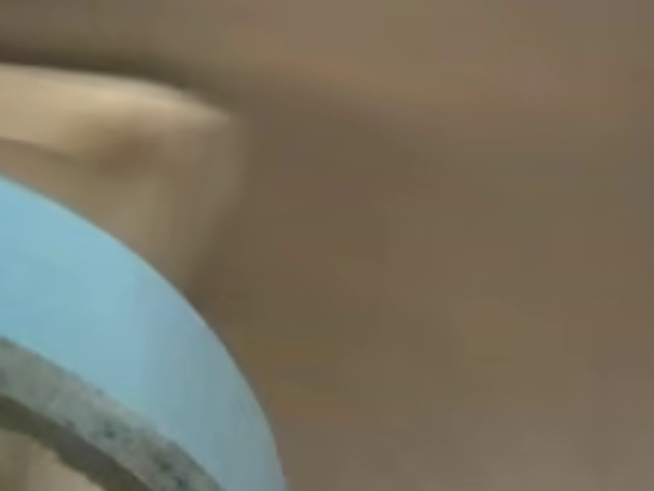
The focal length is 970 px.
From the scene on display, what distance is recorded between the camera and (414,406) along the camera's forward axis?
432mm

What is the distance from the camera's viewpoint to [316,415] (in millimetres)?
433

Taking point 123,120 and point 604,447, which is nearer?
point 604,447

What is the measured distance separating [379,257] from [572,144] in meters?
0.10

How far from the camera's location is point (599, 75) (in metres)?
0.46

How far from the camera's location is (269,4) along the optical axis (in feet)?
1.58

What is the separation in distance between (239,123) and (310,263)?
0.256 ft

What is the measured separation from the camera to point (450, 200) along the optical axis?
17.79 inches

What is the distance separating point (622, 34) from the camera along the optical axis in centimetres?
46.5

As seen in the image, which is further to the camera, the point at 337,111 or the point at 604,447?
the point at 337,111

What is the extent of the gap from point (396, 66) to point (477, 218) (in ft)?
0.28

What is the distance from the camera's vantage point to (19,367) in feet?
0.22

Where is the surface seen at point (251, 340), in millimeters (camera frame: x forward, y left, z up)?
(443, 35, -43)

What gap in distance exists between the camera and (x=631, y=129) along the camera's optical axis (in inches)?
17.88

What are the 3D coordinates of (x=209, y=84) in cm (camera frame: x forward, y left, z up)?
(47.3, 5.8, 8.0)

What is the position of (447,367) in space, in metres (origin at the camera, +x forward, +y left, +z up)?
(0.435, -0.053, -0.053)

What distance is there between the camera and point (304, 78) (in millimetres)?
470

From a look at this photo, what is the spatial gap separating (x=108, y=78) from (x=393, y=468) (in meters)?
0.23

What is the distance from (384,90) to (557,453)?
7.21 inches

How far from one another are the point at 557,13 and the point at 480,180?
9.3 cm
